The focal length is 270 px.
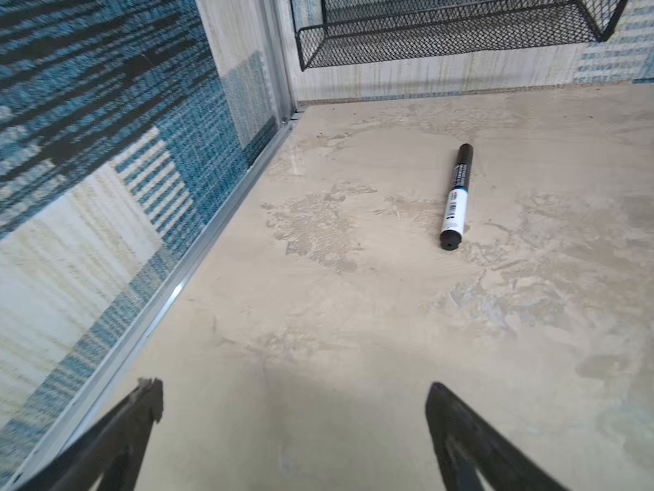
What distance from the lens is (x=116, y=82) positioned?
0.24 meters

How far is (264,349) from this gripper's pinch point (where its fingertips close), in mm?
121

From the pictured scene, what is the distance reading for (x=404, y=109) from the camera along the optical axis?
42.4cm

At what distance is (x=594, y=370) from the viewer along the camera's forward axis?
0.593ft

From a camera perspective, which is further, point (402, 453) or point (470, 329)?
point (470, 329)

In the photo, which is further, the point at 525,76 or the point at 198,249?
the point at 525,76

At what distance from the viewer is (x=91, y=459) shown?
0.184ft

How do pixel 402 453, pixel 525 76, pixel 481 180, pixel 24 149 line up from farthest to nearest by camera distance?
pixel 525 76
pixel 481 180
pixel 24 149
pixel 402 453

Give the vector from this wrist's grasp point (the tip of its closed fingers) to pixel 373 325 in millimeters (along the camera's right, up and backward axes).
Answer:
(45, -7, -115)

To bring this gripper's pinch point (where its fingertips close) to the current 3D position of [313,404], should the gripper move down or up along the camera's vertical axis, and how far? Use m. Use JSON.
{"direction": "down", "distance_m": 0.048}

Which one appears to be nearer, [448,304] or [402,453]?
[402,453]

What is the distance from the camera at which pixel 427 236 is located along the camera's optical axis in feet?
0.85

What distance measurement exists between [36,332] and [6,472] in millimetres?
96

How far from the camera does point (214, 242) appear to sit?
0.30m

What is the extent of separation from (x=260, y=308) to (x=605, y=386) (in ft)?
0.72

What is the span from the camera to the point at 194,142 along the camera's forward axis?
1.136 feet

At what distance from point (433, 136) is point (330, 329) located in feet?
0.90

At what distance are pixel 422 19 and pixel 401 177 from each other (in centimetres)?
21.8

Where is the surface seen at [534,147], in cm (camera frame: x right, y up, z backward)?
(21.7, 9.8, -32.0)

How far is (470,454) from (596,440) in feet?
0.41

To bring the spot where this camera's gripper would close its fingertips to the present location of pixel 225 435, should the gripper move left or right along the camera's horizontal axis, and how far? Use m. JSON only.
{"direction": "left", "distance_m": 0.054}

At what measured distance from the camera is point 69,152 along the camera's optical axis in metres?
0.21

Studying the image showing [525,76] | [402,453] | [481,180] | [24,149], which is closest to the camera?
[402,453]

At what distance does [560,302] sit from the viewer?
209 mm

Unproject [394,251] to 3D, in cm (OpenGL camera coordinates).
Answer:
(5.7, -0.5, -25.2)

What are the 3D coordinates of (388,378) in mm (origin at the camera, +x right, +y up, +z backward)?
(38, -80, -187)

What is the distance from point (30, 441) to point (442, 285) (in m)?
0.35
